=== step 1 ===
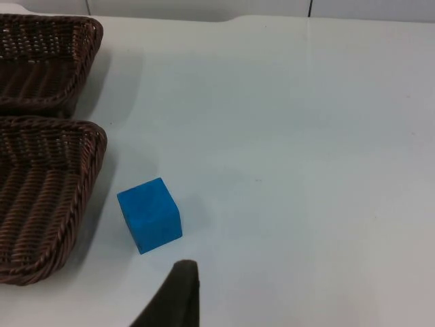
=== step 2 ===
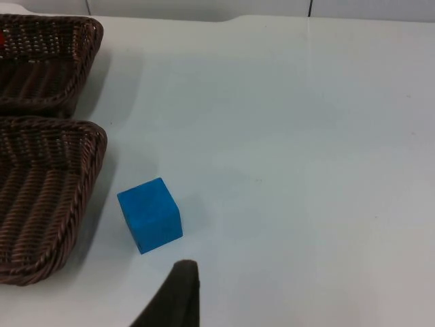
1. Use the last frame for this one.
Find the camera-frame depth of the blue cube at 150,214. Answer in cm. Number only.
40.6
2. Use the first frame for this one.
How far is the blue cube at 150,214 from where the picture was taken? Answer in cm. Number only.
40.6
